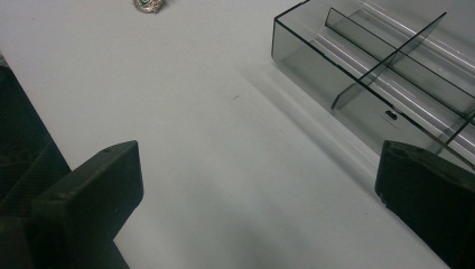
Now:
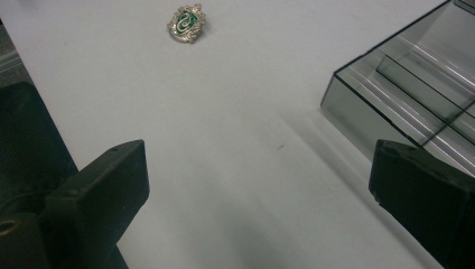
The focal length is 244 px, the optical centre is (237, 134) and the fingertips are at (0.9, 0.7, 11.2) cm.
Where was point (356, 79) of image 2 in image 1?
[307, 33]
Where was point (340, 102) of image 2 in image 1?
[294, 55]
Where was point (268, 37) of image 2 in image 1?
[228, 3]
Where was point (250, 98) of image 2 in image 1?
[209, 57]
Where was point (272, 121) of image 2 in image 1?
[229, 75]
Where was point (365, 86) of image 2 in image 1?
[319, 42]
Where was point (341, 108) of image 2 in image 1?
[295, 60]
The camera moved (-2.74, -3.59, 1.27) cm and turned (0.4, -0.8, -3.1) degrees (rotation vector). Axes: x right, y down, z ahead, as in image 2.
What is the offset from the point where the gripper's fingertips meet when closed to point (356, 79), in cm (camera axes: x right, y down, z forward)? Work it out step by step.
In image 1: (307, 33)
Lens distortion: small
With the camera's turn undone = (307, 33) rotated by (-0.4, 0.8, 3.1) degrees = (316, 39)
Shift in x = 316 - 356 = -40 px
Pixels from centre = 316 - 237 = 79 px
Depth = (focal length · move right - pixels from centre · move ahead) / shift = (244 · (-2.74) - 79 · 1.27) / (-40) = (-668.56 - 100.33) / (-40) = -768.89 / (-40) = 19.2 cm
Right of the camera ≈ 9.5 cm
Down from the camera ≈ -4.4 cm
From the fingertips = (right, down, depth) - fingertips = (9.5, -4.4, 19.2) - (0.9, 0.7, 11.2) = (8.6, -5.1, 8.0) cm
Between the fingers? no
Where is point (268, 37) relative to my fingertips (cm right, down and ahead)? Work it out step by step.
In image 1: (228, 3)
Lens distortion: small
With the camera's turn undone = (228, 3) rotated by (-0.4, 0.8, 3.1) degrees = (238, 5)
Shift in y = 5 - 37 = -32 px
Pixels from centre = 5 - 134 = -129 px
Depth = (focal length · move down - pixels from centre · move ahead) / shift = (244 · (-3.59) - (-129) · 1.27) / (-32) = (-875.96 - (-163.83)) / (-32) = -712.13 / (-32) = 22.3 cm
Right of the camera = (x - centre x) · depth / focal length = (268 - 237) · 22.3 / 244 = 2.8 cm
Down from the camera = (y - centre y) · depth / focal length = (37 - 134) · 22.3 / 244 = -8.9 cm
From the fingertips = (right, down, depth) - fingertips = (2.8, -8.9, 22.3) - (0.9, 0.7, 11.2) = (1.9, -9.6, 11.1) cm
Between the fingers? no
